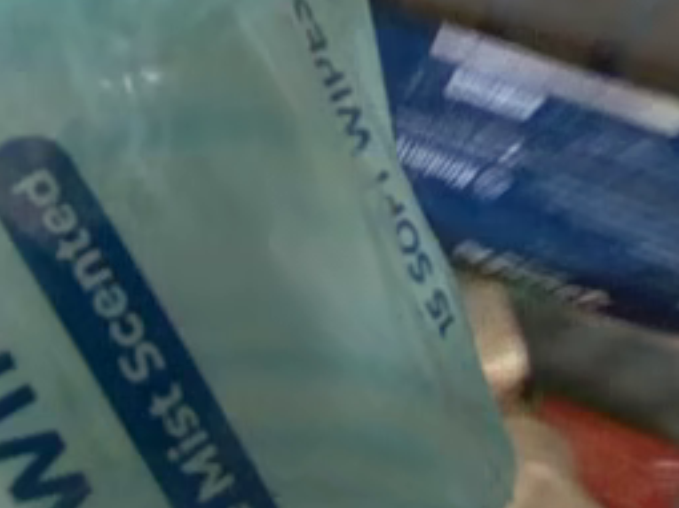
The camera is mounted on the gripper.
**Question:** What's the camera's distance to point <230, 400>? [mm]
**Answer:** 70

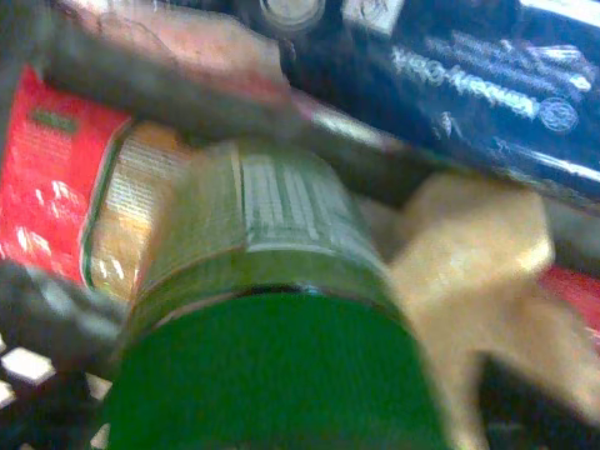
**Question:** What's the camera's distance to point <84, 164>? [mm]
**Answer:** 177

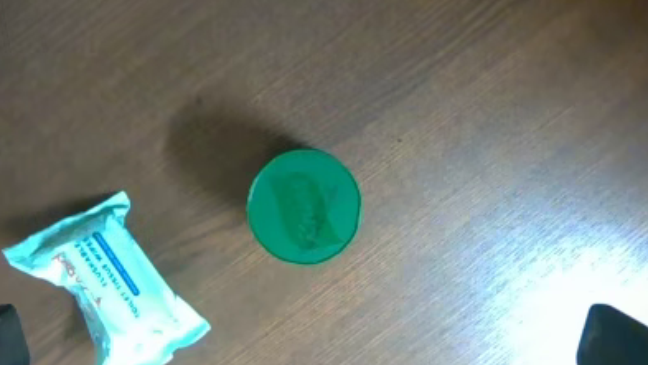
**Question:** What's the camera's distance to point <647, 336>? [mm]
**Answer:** 83

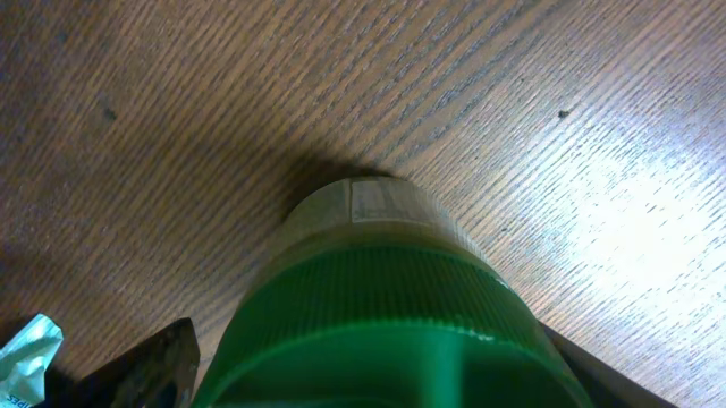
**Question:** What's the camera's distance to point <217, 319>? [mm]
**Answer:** 140

